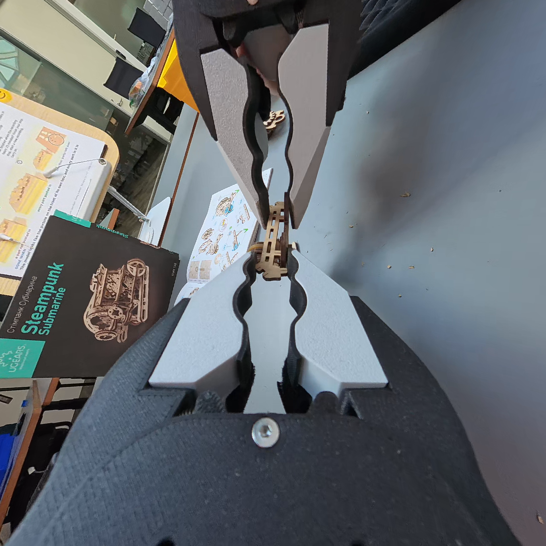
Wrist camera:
### Depth-wise, pixel (268, 254) or pixel (196, 302): which comes first?
pixel (196, 302)

### I'd like the distance from the camera to pixel (530, 25).
approximately 5.4 inches

### how far apart pixel (268, 254) and pixel (6, 0)
approximately 227.9 inches

### what's the real distance pixel (530, 25) to pixel (196, 302)
approximately 9.9 inches

### What's the z-distance of pixel (311, 141) from the camera?
approximately 5.1 inches

### Of pixel (37, 26) and pixel (69, 140), which one is farther from the camera?
pixel (37, 26)

